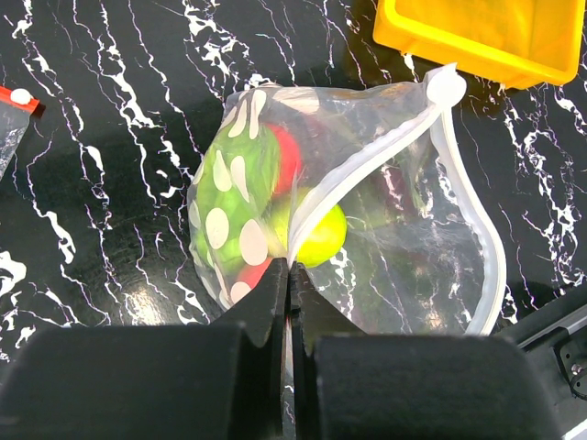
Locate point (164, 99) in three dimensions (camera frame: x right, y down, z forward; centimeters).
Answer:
(-13.4, -12.7, 36.5)

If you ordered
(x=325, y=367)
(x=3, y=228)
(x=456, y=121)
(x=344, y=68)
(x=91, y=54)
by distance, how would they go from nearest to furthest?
(x=325, y=367) < (x=3, y=228) < (x=91, y=54) < (x=344, y=68) < (x=456, y=121)

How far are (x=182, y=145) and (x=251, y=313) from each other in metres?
0.315

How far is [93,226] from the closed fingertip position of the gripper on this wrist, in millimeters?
276

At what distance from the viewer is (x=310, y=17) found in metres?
0.405

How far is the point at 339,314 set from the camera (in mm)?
90

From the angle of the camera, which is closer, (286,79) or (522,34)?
(286,79)

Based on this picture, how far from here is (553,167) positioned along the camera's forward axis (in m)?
0.474

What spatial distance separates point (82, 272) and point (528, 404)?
38.5cm

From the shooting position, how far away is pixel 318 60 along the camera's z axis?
1.328ft

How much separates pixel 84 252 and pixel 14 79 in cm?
17.6

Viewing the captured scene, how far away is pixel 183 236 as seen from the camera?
364mm

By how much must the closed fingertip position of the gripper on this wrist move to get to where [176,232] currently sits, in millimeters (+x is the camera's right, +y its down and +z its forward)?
(-118, -10, 213)

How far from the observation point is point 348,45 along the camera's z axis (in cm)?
41.4

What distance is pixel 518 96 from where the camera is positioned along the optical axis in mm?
466

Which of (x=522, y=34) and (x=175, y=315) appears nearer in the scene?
(x=175, y=315)

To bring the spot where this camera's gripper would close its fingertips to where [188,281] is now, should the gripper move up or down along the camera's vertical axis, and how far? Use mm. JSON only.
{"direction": "down", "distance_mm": 40}

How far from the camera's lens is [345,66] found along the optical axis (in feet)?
1.351

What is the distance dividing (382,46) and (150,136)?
0.286 m

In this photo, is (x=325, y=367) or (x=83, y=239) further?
(x=83, y=239)

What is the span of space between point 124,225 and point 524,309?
486 millimetres

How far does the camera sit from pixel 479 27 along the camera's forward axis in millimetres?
453

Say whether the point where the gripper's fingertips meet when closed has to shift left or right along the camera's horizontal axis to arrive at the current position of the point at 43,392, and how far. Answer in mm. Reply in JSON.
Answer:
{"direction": "left", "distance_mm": 20}

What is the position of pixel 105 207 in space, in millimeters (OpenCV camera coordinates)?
(-185, -15, 349)

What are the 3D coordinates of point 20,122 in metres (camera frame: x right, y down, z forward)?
(-0.258, -0.095, 0.333)

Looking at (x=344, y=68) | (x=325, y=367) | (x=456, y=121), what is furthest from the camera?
(x=456, y=121)

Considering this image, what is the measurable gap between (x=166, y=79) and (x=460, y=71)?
0.353 m
